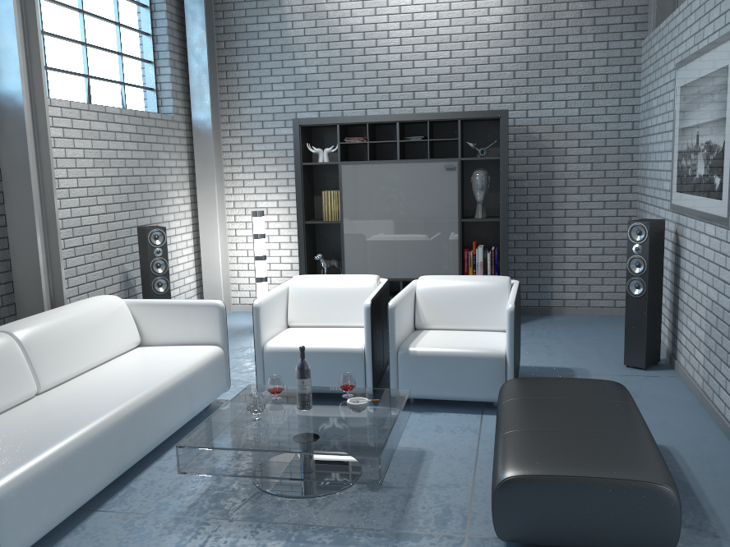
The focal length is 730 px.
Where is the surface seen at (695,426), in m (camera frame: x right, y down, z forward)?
(1.82, 0.85, 3.99)

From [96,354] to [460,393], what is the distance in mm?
2138

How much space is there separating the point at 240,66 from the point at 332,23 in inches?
40.2

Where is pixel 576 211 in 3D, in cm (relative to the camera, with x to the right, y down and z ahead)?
(199, -58, 686)

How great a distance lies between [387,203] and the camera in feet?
21.7

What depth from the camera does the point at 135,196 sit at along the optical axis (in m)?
6.27

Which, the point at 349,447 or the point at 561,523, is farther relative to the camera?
the point at 349,447

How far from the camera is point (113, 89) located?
630cm

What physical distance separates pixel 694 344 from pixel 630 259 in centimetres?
76

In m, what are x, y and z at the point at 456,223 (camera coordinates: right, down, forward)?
(0.82, -0.44, 6.51)

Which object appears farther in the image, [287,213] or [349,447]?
[287,213]

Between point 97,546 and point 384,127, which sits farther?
point 384,127

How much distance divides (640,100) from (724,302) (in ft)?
10.5

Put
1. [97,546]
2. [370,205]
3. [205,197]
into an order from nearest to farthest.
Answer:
[97,546], [370,205], [205,197]

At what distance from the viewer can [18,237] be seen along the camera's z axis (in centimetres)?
454

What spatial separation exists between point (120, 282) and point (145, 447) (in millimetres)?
2695

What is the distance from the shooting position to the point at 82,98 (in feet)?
19.2

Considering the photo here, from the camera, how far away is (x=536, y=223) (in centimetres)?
695

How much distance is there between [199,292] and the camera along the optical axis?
296 inches

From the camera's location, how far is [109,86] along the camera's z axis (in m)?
6.25

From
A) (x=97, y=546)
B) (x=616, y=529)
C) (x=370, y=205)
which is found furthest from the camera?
(x=370, y=205)

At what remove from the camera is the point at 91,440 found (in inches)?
124

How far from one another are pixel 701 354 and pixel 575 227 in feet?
8.72
